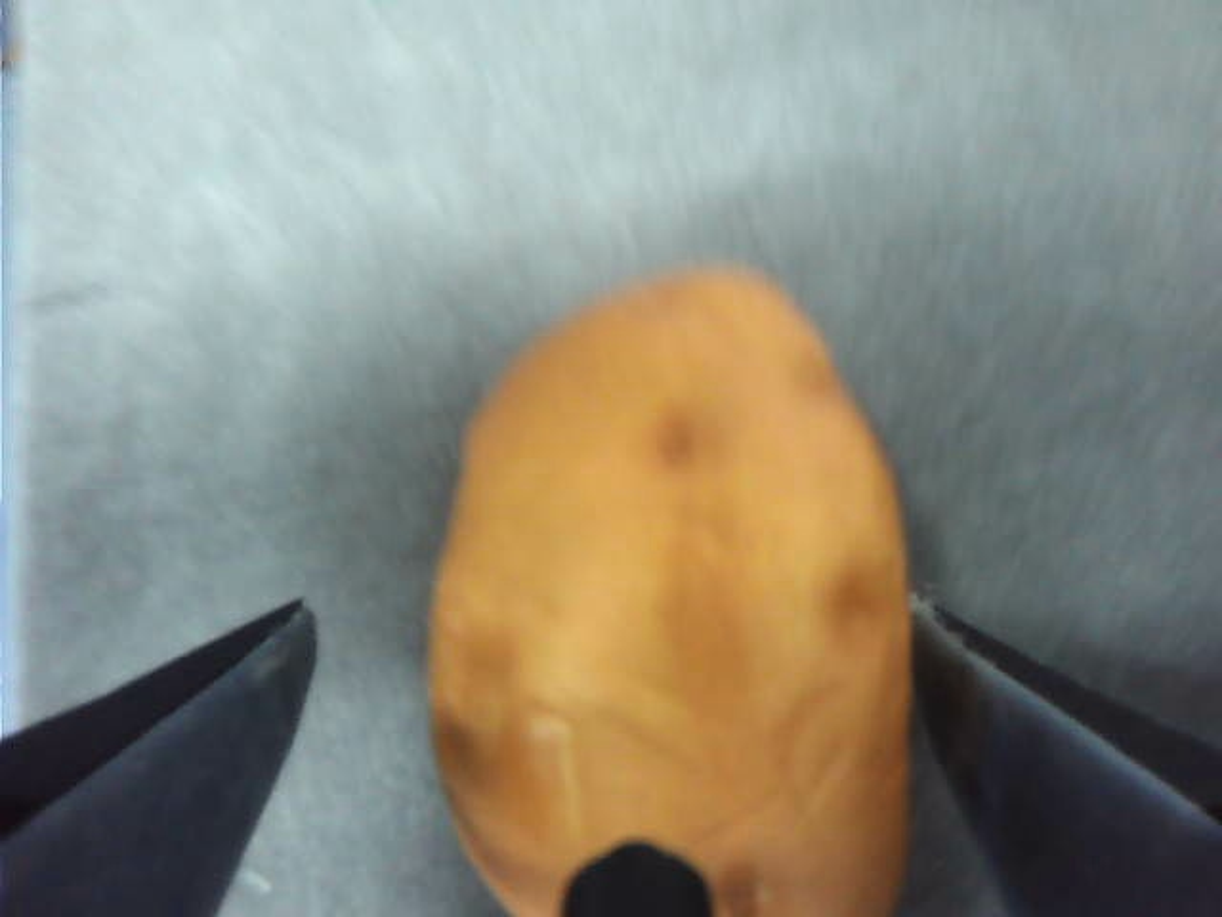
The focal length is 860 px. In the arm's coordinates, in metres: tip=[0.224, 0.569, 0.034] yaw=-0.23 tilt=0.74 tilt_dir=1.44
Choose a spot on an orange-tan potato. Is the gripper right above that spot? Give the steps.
Orange-tan potato: pixel (671, 614)
Where the gripper would land: (625, 622)
Offset right in the picture ≈ 0.009 m
Offset up in the picture ≈ -0.006 m
Picture right, in the arm's axes = (cos(yaw), sin(yaw)) = (cos(-0.23), sin(-0.23)) = (0.974, -0.228)
Picture up, in the arm's axes = (-sin(yaw), cos(yaw)) = (0.228, 0.974)
Move = offset right * picture right + offset up * picture up = 0.009 * (0.974, -0.228) + (-0.006) * (0.228, 0.974) = (0.007, -0.008) m
Target = tip + move = (0.224, 0.569) + (0.007, -0.008) = (0.231, 0.561) m
Length of the move = sqrt(0.007^2 + (-0.008)^2) = 0.011 m
Lined up (within 0.02 m)? 0.011 < 0.02, so yes
